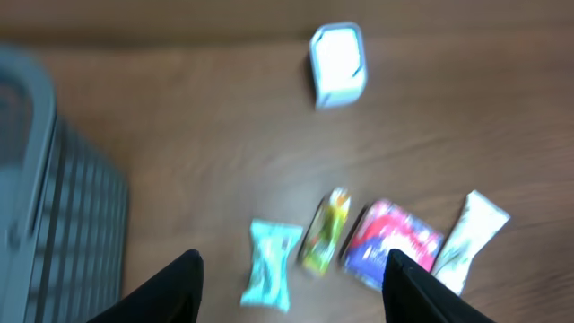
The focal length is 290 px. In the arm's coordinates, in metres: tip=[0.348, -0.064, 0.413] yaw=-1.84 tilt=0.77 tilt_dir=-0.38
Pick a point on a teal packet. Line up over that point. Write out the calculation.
Teal packet: pixel (275, 237)
Going straight down, the gripper lands at: (261, 256)
Gap right in the picture ≈ 0.023 m
Gap up in the picture ≈ 0.030 m
Picture right, in the arm's axes = (cos(yaw), sin(yaw)) = (cos(-1.84), sin(-1.84)) = (-0.266, -0.964)
Picture up, in the arm's axes = (-sin(yaw), cos(yaw)) = (0.964, -0.266)
Move = gap right × picture right + gap up × picture up = 0.023 × (-0.266, -0.964) + 0.030 × (0.964, -0.266) = (0.023, -0.030) m
Goal = tip + move = (0.348, -0.064) + (0.023, -0.030) = (0.371, -0.094) m
Length of the move = √(0.023² + (-0.030)²) = 0.038 m
Lined up already (within 0.02 m)? 0.038 ≥ 0.02, so no
